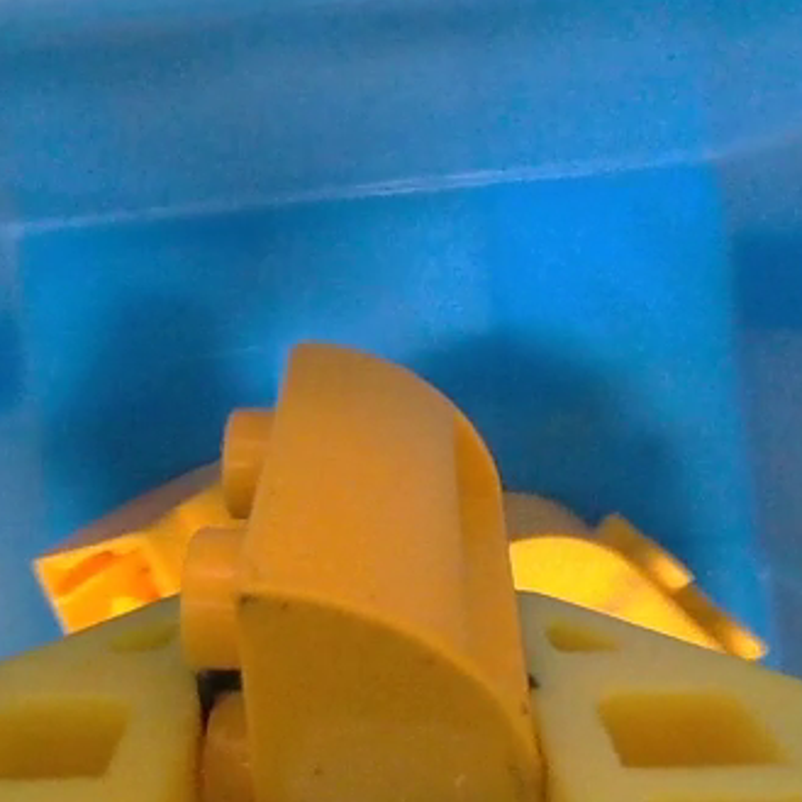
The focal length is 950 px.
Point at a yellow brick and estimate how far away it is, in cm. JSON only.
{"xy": [361, 542], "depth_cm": 6.4}
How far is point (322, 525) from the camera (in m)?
0.07
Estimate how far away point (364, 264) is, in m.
0.17
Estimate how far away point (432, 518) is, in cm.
6.8
